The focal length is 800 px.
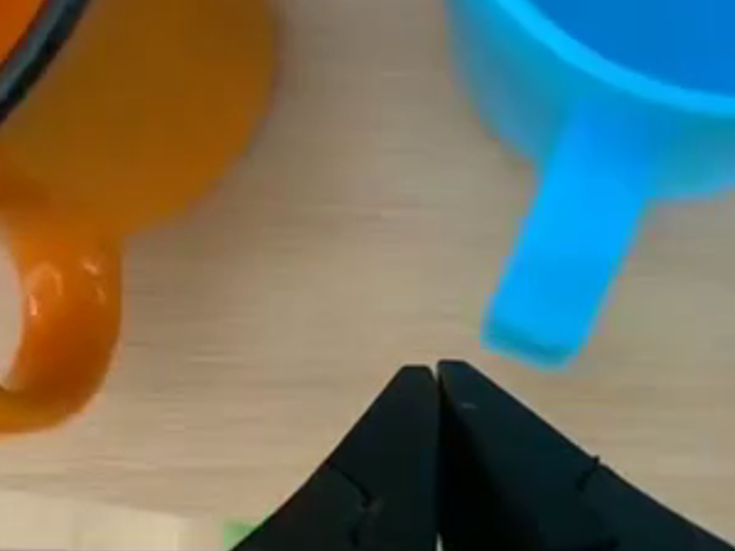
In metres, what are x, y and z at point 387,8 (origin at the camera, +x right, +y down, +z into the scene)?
(0.005, -0.065, 0.193)

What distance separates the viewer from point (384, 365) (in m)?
0.184

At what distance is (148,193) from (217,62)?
0.098 feet

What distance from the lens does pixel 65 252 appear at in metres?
0.164

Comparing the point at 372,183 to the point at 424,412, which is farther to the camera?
the point at 372,183

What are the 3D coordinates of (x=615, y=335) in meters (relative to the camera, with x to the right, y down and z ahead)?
(0.053, 0.013, 0.173)

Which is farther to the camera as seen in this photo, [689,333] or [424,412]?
[689,333]

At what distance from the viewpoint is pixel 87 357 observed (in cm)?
16.1

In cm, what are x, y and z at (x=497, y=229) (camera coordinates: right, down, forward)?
(2.9, -1.0, 18.2)

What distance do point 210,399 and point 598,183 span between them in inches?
4.60

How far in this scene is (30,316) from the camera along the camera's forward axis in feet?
0.550

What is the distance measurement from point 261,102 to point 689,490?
12.6 cm

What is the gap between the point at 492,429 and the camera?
0.084 metres

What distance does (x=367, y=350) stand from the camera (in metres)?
0.184

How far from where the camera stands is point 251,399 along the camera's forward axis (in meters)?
0.188

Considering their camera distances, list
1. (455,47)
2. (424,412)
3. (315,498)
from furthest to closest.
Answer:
(455,47) > (424,412) > (315,498)

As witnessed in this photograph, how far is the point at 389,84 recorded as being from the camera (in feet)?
0.623

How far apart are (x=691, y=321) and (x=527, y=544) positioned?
0.123 metres

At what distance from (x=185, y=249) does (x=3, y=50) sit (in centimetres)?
6.2

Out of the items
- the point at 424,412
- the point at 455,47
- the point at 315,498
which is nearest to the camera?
the point at 315,498

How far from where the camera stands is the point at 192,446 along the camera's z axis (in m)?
0.189

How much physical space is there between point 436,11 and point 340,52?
0.082ft

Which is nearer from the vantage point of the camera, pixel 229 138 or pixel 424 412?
pixel 424 412
